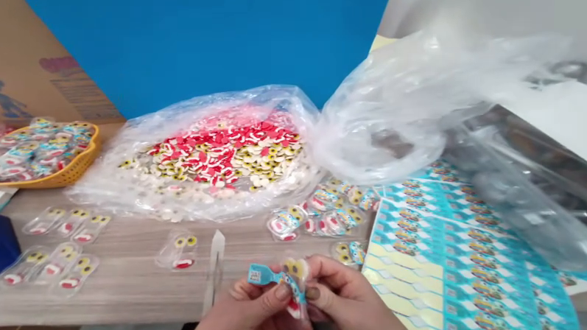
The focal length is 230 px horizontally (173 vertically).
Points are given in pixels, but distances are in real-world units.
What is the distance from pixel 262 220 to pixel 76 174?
43.7cm

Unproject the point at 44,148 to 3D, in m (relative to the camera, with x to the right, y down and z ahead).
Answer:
(-0.522, -0.044, 0.415)

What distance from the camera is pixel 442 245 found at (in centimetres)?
45.1

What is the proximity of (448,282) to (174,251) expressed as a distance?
1.474 ft

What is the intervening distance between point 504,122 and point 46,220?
0.96 metres

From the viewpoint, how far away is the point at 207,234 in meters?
0.43

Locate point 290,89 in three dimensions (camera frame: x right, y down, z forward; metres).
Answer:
(-0.009, -0.210, 0.470)

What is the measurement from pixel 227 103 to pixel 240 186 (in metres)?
0.25

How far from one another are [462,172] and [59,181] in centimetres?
87.2

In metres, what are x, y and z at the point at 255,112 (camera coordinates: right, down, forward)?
(-0.090, -0.162, 0.521)

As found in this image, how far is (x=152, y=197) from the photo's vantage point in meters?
0.45

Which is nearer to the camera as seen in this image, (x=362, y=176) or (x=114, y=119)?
(x=362, y=176)

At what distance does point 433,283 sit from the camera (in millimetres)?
407

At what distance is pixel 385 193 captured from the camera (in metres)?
0.52

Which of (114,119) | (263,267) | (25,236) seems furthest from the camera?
(114,119)

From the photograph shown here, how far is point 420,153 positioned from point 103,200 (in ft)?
2.28

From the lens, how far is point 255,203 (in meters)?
0.46

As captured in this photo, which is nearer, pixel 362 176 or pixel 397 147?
pixel 362 176

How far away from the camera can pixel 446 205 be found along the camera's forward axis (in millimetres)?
513

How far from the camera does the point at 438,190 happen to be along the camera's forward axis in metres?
0.54

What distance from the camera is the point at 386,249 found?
0.43m

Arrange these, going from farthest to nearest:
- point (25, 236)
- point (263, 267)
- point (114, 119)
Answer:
1. point (114, 119)
2. point (25, 236)
3. point (263, 267)

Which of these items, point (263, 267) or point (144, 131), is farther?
point (144, 131)
